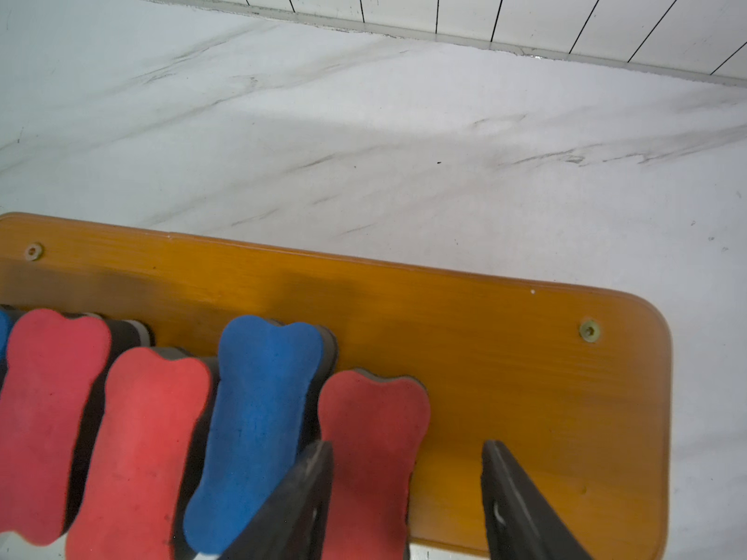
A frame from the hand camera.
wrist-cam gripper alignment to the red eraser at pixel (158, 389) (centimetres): left by 8.7 / up by 0.7
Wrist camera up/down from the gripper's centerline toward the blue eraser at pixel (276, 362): up
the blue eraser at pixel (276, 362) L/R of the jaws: left
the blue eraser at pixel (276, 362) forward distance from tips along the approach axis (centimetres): 2.2
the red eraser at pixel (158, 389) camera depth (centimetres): 10.9
